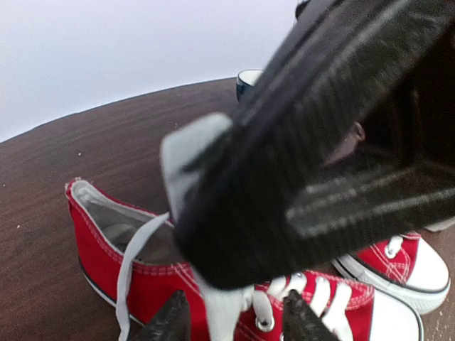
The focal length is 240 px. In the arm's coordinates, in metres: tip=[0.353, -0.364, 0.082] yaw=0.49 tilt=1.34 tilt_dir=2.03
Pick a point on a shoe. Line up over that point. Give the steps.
Shoe: pixel (131, 262)
Spot straight below the gripper: (236, 301)
Offset right in the image ≈ -0.051 m
Offset up in the image ≈ 0.015 m
Image right, in the arm's axes = (cos(yaw), sin(yaw)) = (cos(0.49), sin(0.49)) = (0.882, 0.471)
Image up, in the arm's axes = (-sin(yaw), cos(yaw)) = (-0.471, 0.882)
Move = offset right × image right + offset up × image up = -0.051 × (0.882, 0.471) + 0.015 × (-0.471, 0.882) = (-0.052, -0.011) m
New position = tip + move = (0.353, -0.364) + (-0.052, -0.011) = (0.301, -0.375) m
Length of the move = √((-0.052)² + (-0.011)²) = 0.053 m
Lined up before the move (within 0.02 m)? 0.053 ≥ 0.02, so no
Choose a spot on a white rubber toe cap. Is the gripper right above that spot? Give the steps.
White rubber toe cap: pixel (395, 322)
Spot straight below the gripper: (236, 301)
Offset right in the image ≈ 0.101 m
Offset up in the image ≈ -0.012 m
Image right, in the arm's axes = (cos(yaw), sin(yaw)) = (cos(0.49), sin(0.49)) = (0.882, 0.471)
Image up, in the arm's axes = (-sin(yaw), cos(yaw)) = (-0.471, 0.882)
Move = offset right × image right + offset up × image up = 0.101 × (0.882, 0.471) + (-0.012) × (-0.471, 0.882) = (0.095, 0.037) m
New position = tip + move = (0.353, -0.364) + (0.095, 0.037) = (0.448, -0.327) m
Length of the move = √(0.095² + 0.037²) = 0.102 m
Lined up (within 0.02 m)? 0.102 ≥ 0.02, so no
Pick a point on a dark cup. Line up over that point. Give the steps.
Dark cup: pixel (247, 78)
Spot straight below the gripper: (236, 301)
Offset right in the image ≈ 0.016 m
Offset up in the image ≈ 0.347 m
Image right, in the arm's axes = (cos(yaw), sin(yaw)) = (cos(0.49), sin(0.49)) = (0.882, 0.471)
Image up, in the arm's axes = (-sin(yaw), cos(yaw)) = (-0.471, 0.882)
Move = offset right × image right + offset up × image up = 0.016 × (0.882, 0.471) + 0.347 × (-0.471, 0.882) = (-0.149, 0.314) m
New position = tip + move = (0.353, -0.364) + (-0.149, 0.314) = (0.204, -0.050) m
Length of the move = √((-0.149)² + 0.314²) = 0.348 m
Lined up before the move (within 0.02 m)? 0.348 ≥ 0.02, so no
